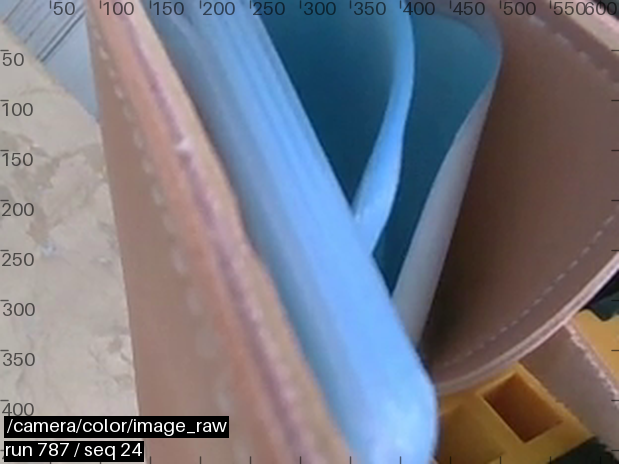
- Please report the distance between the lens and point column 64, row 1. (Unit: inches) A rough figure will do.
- 27 inches
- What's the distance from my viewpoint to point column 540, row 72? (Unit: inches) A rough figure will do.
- 4 inches
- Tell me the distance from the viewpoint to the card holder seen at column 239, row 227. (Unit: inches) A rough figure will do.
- 3 inches
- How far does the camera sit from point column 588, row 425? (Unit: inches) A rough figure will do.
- 5 inches
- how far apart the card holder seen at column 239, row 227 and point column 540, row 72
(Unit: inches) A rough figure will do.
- 2 inches
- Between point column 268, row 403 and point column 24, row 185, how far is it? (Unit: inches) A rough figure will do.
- 20 inches
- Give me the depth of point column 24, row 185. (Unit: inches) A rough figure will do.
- 21 inches
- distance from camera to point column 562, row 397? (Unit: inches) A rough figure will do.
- 5 inches
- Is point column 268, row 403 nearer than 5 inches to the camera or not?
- yes
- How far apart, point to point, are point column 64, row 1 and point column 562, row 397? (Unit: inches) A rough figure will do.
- 26 inches
